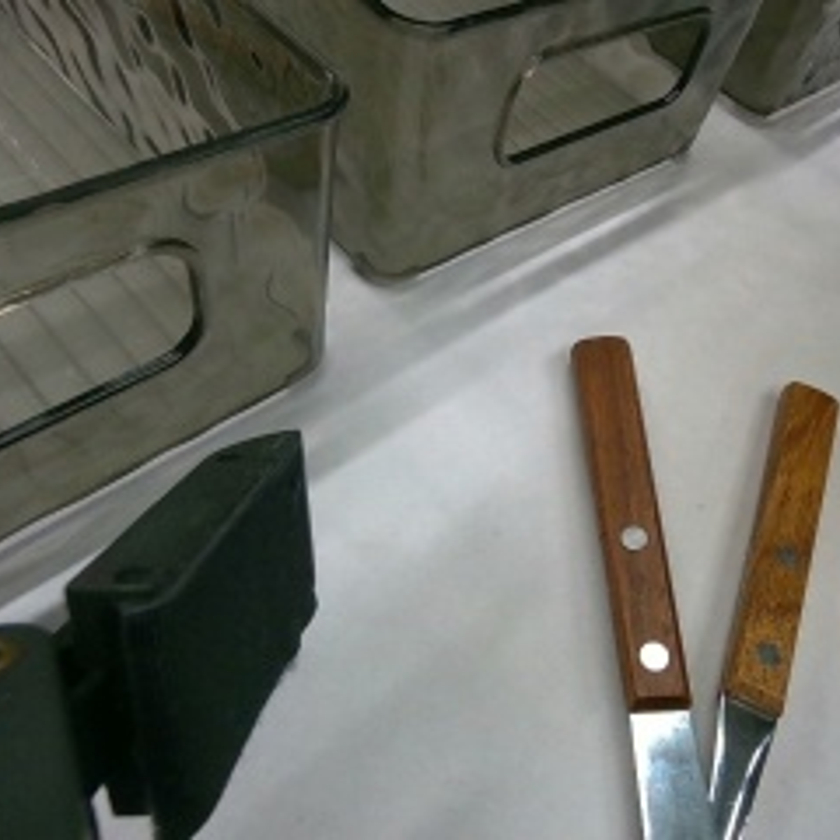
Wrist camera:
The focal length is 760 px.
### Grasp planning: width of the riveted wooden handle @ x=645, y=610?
1.4 cm.

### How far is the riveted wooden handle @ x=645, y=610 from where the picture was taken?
16.3 cm.

